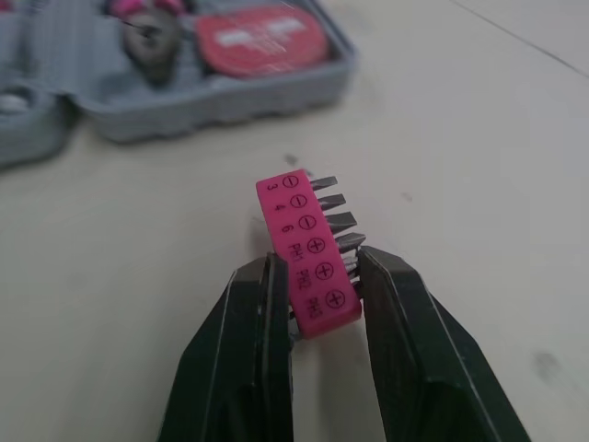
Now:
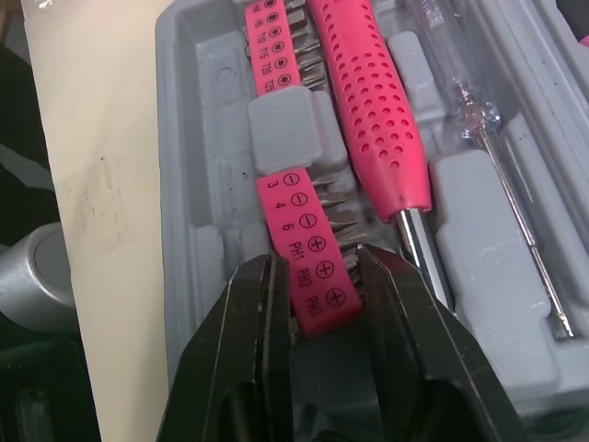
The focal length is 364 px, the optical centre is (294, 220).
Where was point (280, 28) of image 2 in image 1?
out of view
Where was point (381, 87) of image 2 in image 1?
out of view
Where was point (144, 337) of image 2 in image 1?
out of view
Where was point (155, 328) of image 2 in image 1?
out of view
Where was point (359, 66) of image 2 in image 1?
out of view
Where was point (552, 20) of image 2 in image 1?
out of view
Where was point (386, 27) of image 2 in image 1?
out of view
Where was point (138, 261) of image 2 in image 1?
out of view
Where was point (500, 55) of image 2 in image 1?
out of view
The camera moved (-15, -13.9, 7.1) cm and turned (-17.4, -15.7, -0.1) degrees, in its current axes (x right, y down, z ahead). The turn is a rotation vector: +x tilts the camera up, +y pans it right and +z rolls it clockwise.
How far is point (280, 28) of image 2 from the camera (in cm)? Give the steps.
In image 1: out of view, so can't triangulate
Depth ≈ 13.5 cm
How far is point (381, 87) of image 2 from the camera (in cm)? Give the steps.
In image 1: out of view, so can't triangulate
Depth ≈ 11.4 cm
